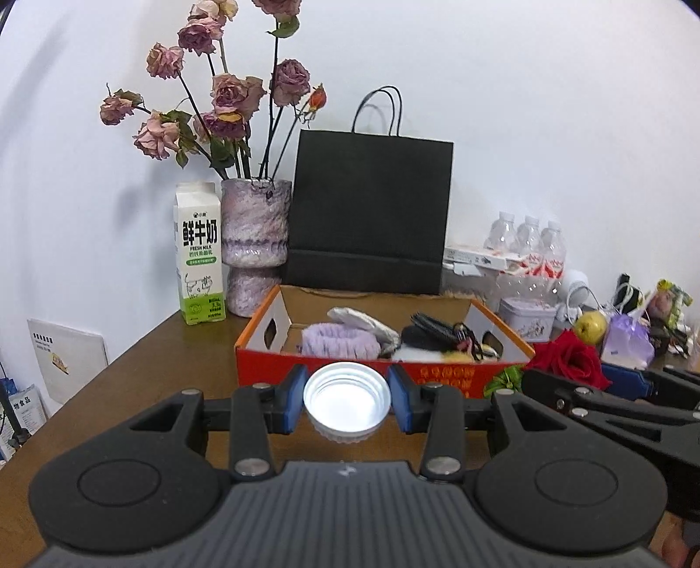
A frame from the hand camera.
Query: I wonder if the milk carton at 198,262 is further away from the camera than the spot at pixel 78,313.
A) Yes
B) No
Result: B) No
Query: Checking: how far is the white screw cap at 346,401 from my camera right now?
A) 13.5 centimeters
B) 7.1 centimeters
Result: A) 13.5 centimeters
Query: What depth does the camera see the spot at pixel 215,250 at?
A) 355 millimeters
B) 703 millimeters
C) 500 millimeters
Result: C) 500 millimeters
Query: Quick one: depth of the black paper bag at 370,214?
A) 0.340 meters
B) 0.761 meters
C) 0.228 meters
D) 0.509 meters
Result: D) 0.509 meters
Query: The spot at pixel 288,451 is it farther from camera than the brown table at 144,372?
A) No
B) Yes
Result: A) No
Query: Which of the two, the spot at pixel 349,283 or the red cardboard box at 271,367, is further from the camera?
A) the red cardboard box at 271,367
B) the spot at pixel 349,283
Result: B) the spot at pixel 349,283
